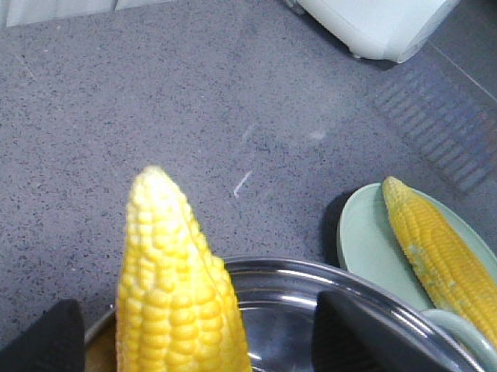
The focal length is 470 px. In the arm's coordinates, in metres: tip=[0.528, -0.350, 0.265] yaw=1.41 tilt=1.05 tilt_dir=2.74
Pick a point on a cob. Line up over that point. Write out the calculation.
Cob: at (181, 333)
Going straight down, the gripper lands at: (168, 350)
Error right in the image: about 0.002 m
Error up in the image: about 0.004 m
Image right, in the arm's axes = (cos(yaw), sin(yaw)) = (cos(1.41), sin(1.41)) = (0.160, 0.987)
Image up, in the arm's axes = (-sin(yaw), cos(yaw)) = (-0.987, 0.160)
Move = error right * image right + error up * image up = 0.002 * (0.160, 0.987) + 0.004 * (-0.987, 0.160) = (-0.004, 0.003) m
Goal = tip + move = (0.528, -0.350) + (-0.004, 0.003) = (0.524, -0.347) m
Length of the move = sqrt((-0.004)^2 + 0.003^2) = 0.005 m
Lined up before moving (within 0.02 m)? 0.005 < 0.02, so yes
